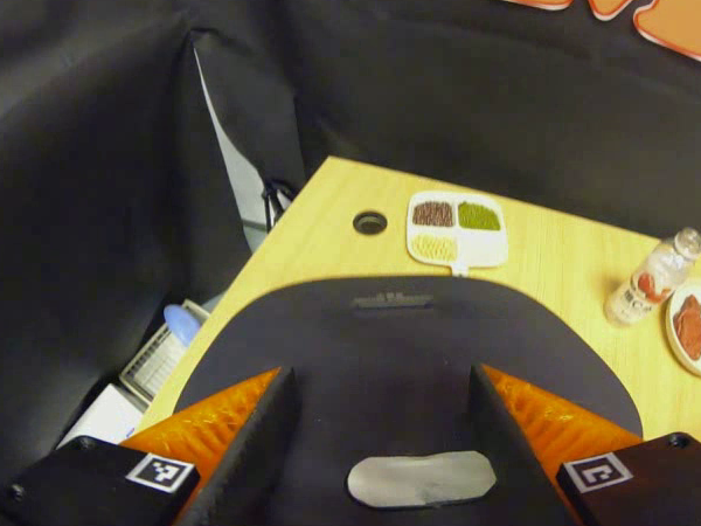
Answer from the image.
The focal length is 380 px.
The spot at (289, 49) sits 64.9 centimeters from the camera.
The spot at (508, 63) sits 44.4 centimeters from the camera.
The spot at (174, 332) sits 113.8 centimeters from the camera.
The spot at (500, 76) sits 46.9 centimeters from the camera.
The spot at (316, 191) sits 67.6 centimeters from the camera.
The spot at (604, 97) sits 39.9 centimeters from the camera.
